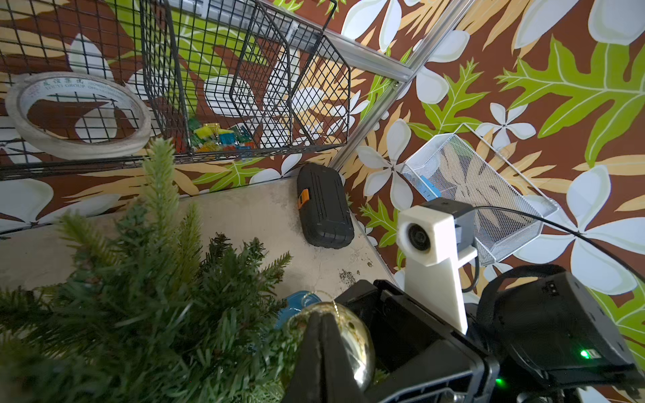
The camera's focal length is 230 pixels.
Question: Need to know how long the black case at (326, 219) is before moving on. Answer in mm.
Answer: Estimated 251 mm.

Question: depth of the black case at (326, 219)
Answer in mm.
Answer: It's roughly 604 mm from the lens.

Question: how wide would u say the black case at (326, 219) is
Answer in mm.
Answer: roughly 148 mm

